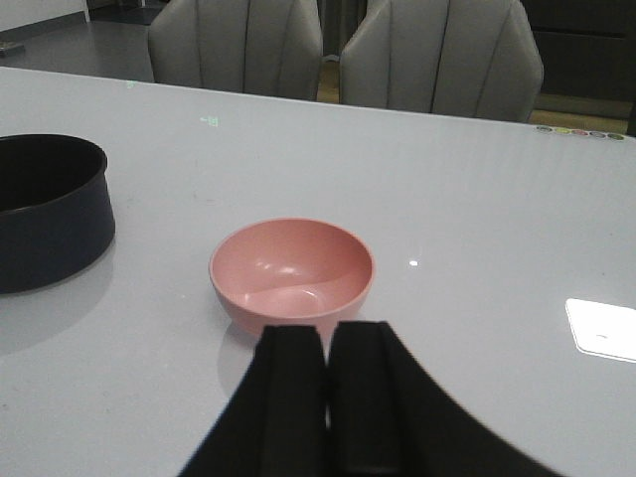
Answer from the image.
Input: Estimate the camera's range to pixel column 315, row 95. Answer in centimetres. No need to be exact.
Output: 129 cm
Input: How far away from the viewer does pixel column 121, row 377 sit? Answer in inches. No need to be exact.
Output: 15 in
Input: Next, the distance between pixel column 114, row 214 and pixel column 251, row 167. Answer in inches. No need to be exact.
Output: 8 in
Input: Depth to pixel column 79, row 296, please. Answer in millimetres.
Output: 443 mm
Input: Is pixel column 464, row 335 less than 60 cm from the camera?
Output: yes
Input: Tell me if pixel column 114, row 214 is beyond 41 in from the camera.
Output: no
